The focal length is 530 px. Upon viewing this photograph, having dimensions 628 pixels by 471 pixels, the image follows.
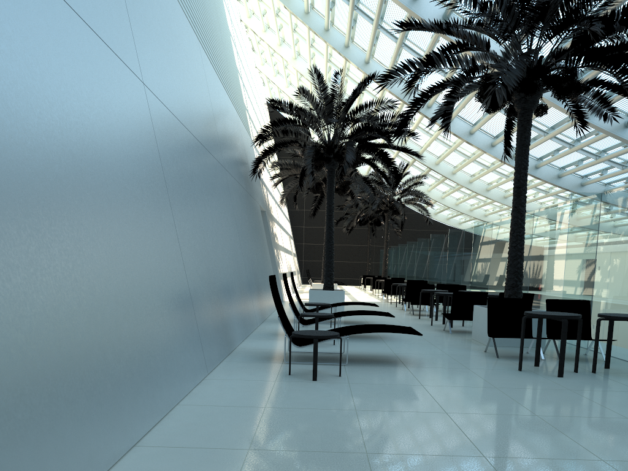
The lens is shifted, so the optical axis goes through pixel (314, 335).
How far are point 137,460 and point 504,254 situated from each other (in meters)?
12.1

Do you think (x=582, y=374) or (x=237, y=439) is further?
(x=582, y=374)

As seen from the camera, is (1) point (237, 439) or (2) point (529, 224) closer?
(1) point (237, 439)

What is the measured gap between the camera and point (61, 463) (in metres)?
2.77

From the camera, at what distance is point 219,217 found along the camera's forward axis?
355 inches

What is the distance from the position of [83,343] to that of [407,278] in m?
23.7

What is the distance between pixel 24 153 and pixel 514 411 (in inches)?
172

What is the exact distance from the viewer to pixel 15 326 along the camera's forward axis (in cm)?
260

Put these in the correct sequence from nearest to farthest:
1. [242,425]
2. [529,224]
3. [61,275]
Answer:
[61,275], [242,425], [529,224]

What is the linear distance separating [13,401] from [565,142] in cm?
1926

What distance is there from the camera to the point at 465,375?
21.8 ft

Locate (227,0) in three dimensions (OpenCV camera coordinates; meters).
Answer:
(-3.23, -12.53, 20.05)

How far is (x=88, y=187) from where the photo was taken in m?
3.80

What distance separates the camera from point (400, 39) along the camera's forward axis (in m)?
16.8

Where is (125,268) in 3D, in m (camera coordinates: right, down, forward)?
(-1.49, -0.53, 4.21)

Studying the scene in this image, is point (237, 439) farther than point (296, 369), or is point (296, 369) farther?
point (296, 369)

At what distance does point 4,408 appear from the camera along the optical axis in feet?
7.86

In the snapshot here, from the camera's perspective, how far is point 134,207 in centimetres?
472

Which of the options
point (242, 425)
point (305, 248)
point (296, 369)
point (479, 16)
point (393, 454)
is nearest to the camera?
point (393, 454)

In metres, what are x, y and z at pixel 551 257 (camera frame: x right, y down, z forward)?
(4.80, -1.56, 10.83)

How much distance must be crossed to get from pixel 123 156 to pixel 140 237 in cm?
72

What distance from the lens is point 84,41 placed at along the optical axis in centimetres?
428

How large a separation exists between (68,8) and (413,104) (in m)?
7.45
